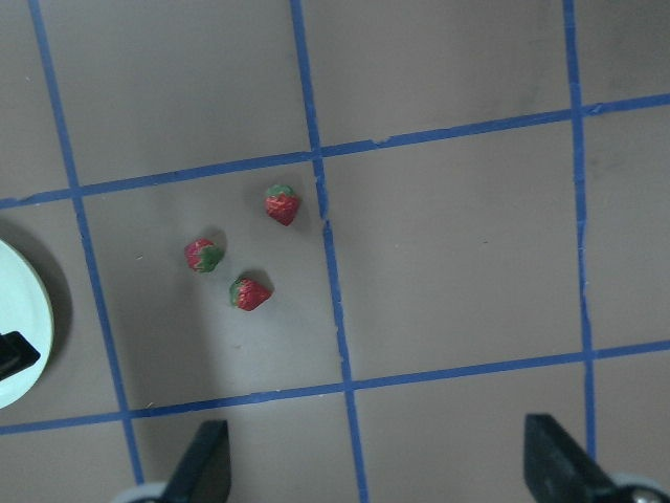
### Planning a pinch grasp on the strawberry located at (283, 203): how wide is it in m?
about 0.033m

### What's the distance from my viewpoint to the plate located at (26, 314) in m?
about 0.489m

